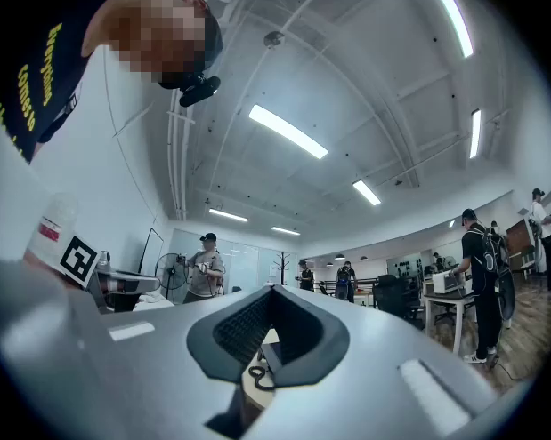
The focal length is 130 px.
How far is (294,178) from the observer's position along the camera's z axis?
3.614 meters

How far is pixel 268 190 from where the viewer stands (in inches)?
164.42

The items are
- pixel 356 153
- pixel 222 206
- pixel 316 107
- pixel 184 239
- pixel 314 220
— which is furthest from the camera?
pixel 314 220

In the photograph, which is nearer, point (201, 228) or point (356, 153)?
point (356, 153)

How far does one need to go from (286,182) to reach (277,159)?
865mm

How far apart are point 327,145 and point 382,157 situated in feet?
4.710

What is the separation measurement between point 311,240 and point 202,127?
18.251ft

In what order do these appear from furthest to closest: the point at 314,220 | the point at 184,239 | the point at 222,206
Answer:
the point at 314,220
the point at 222,206
the point at 184,239

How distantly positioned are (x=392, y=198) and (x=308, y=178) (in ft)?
9.184

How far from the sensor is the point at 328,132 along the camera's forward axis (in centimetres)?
225.2

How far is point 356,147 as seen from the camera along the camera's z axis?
2.454 m

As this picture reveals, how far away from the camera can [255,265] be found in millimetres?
5005

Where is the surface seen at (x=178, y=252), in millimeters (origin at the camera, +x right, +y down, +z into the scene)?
(-3132, 1063, 3733)

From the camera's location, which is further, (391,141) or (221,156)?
(221,156)

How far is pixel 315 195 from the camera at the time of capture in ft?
13.892

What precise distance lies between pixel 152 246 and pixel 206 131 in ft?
8.636

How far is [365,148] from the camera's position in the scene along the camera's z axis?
2419 millimetres

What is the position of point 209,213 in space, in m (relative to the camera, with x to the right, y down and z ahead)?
(-2.456, -0.234, 4.725)

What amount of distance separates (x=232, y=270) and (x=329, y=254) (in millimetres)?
3791

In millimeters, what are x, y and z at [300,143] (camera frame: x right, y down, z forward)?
(340, -1045, 1679)

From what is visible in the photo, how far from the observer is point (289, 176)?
355.2cm

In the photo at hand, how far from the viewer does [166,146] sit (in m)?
2.091

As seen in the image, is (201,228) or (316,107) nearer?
(316,107)
